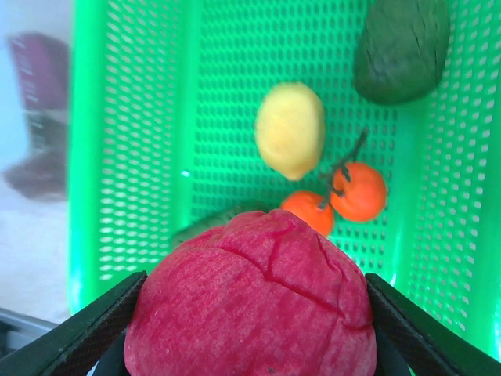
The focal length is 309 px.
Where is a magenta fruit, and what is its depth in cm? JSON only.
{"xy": [250, 302], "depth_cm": 7.8}
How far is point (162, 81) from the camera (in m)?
0.262
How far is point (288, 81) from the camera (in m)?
0.257
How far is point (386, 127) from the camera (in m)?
0.238
